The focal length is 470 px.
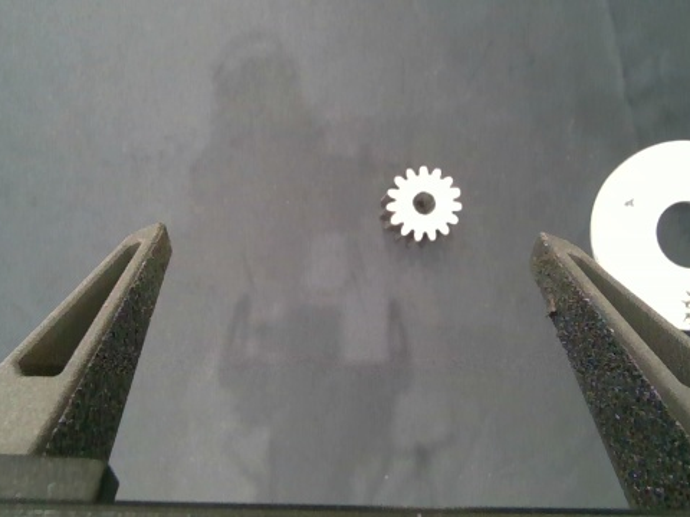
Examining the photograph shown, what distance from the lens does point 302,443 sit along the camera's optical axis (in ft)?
1.071

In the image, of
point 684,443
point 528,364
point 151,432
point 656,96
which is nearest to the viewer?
point 684,443

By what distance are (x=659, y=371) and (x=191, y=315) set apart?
293mm

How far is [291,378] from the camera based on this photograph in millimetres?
329

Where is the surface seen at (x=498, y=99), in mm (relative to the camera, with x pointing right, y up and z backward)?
(114, 120, -358)

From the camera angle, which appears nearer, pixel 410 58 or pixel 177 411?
pixel 177 411

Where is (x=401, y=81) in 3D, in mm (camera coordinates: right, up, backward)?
(42, 133, -352)

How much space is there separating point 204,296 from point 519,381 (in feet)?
0.767

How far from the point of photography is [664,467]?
80mm

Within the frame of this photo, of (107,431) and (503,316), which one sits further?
(503,316)

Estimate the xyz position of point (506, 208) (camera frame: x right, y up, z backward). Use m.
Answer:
(0.118, 0.037, -0.352)

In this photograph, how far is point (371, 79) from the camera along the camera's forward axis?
0.350 meters

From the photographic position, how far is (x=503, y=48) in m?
0.362

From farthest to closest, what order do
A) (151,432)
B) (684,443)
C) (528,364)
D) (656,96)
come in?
(656,96) > (528,364) > (151,432) > (684,443)

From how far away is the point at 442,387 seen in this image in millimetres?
338

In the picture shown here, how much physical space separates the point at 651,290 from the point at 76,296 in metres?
0.378

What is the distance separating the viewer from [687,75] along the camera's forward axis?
1.228 feet

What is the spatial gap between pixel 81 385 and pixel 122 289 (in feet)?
0.086

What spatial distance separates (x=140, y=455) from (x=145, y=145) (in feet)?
0.727

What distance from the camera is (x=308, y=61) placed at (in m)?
0.346

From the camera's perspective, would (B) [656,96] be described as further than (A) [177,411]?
Yes

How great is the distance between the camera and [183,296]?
0.326 metres

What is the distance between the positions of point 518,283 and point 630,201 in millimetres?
100
